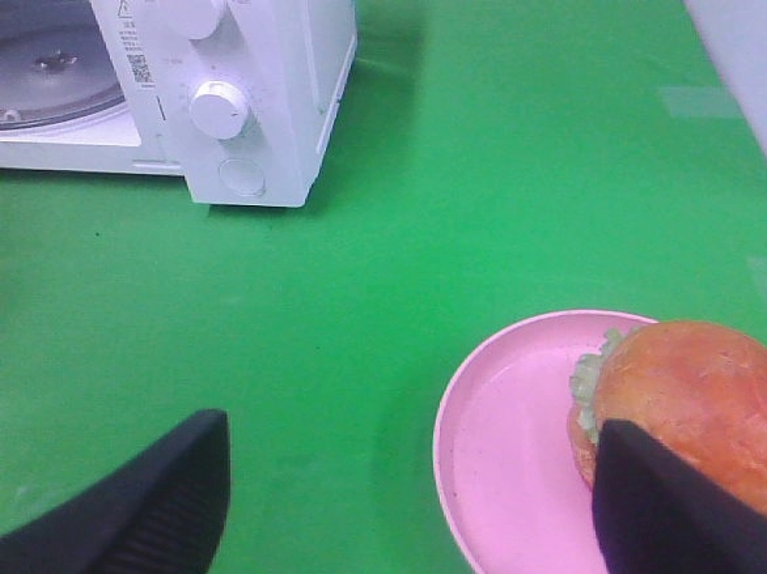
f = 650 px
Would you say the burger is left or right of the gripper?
right
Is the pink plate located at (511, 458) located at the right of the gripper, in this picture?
yes
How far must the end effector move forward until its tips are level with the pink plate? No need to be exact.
22 centimeters
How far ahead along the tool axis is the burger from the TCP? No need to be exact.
15 centimeters
